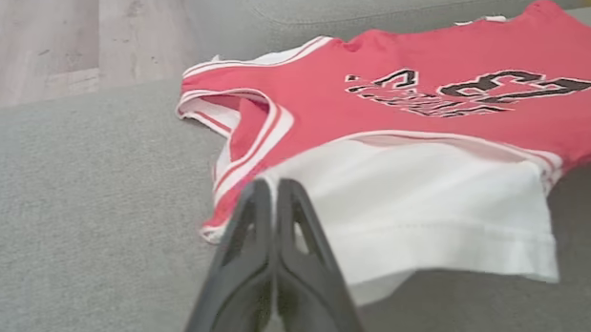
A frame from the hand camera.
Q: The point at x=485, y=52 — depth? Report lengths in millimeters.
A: Estimated at 435 mm.
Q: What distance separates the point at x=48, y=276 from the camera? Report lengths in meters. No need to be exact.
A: I'd say 0.26 m.
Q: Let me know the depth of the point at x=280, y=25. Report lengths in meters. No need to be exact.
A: Roughly 0.63 m from the viewpoint.
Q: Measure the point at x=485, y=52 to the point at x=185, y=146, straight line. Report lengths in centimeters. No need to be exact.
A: I'd say 29 cm.
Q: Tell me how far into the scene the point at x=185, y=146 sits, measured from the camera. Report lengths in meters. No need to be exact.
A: 0.34 m or so.
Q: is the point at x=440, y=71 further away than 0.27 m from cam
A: Yes.
